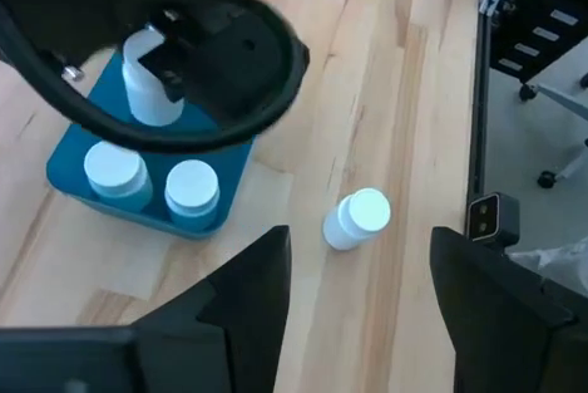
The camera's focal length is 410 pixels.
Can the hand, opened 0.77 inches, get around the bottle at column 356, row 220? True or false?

false

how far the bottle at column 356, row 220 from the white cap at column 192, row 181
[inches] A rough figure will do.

That's roughly 5 inches.

